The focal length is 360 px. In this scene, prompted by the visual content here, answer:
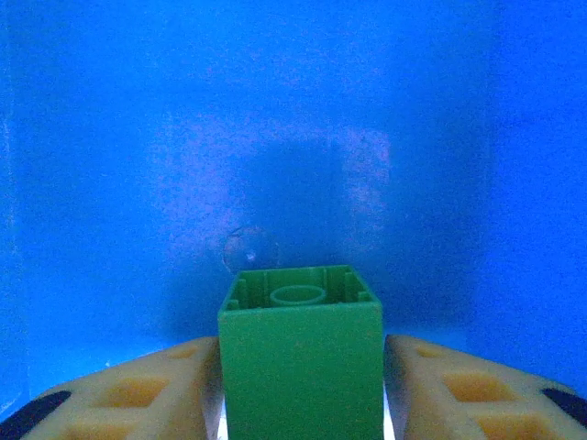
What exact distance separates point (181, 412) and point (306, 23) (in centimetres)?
9.3

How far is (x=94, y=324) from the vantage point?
10.0 cm

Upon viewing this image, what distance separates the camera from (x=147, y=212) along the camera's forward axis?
9.7cm

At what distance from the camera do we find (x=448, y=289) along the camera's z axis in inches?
4.03

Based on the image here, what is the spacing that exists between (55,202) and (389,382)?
99mm

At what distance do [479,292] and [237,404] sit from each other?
72 mm

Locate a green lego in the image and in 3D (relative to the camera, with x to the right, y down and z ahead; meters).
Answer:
(300, 366), at (0.000, 0.028, 0.069)

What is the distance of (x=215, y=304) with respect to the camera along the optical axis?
0.331 ft

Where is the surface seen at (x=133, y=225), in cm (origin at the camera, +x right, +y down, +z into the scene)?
(-4.5, 0.1, 9.7)

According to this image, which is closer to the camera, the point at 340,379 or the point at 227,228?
the point at 340,379

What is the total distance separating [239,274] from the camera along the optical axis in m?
0.090

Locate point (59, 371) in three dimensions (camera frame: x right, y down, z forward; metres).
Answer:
(-0.068, 0.043, 0.101)

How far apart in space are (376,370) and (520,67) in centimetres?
7.9

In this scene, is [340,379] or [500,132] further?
[500,132]

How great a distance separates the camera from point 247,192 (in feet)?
0.321

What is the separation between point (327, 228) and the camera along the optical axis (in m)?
0.100

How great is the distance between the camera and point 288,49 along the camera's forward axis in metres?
0.094
